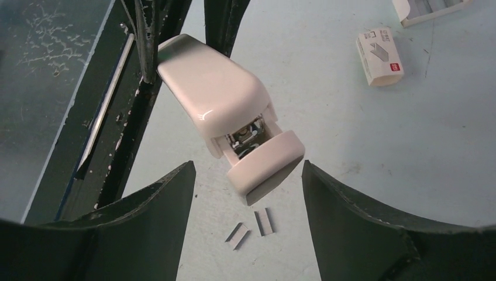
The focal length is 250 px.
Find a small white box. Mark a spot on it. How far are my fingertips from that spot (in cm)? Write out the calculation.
Where the fingertips would meet: pixel (247, 169), depth ≈ 14.9 cm
Small white box: pixel (383, 67), depth ≈ 23.8 cm
Ahead = object depth − fingertip depth = 23.8 − 14.9 = 8.9 cm
Right of the fingertips ≈ 12.8 cm
Down from the fingertips ≈ -8.6 cm
Straight-line distance = √(ahead² + right² + down²) = √(8.9² + 12.8² + (-8.6)²) = 17.8 cm
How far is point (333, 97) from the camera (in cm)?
26.9
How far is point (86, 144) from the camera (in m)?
0.365
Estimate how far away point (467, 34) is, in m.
0.241
